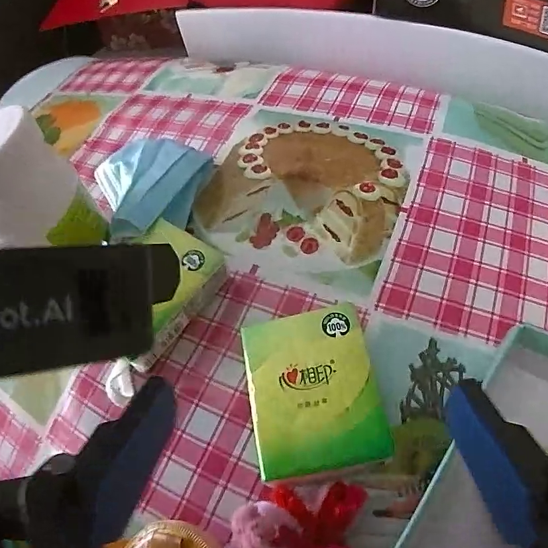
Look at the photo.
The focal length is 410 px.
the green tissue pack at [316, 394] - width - 5 centimetres
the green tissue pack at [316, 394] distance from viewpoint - 14 centimetres
